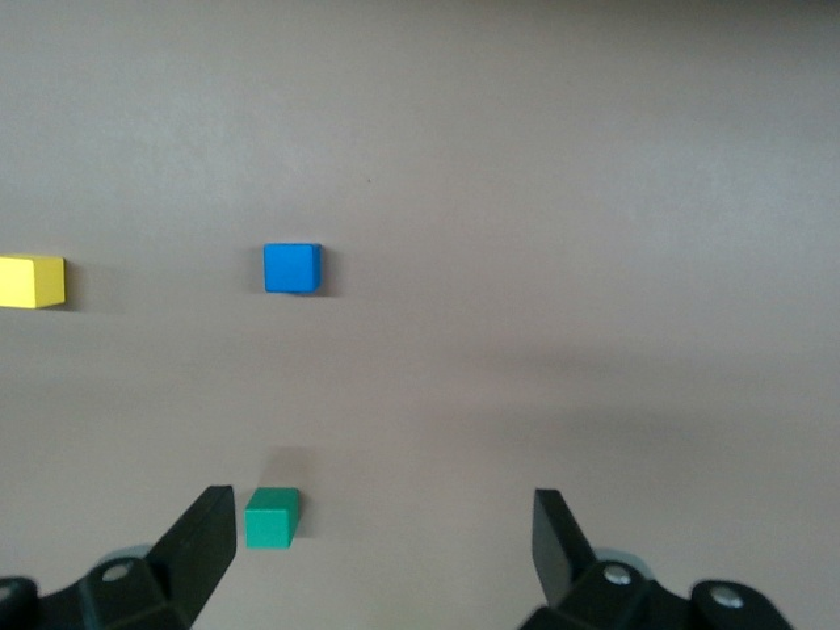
If this photo were flipped top-to-bottom, would the blue block located at (293,263) be to the right or left of the yellow block located at (30,278)?
right
Gust hitting the yellow block located at (30,278) on its outward-facing side: would it move left or right in the photo?
right
If the camera were level and pointing due north, would the blue block located at (293,263) be toward the east or west?
west
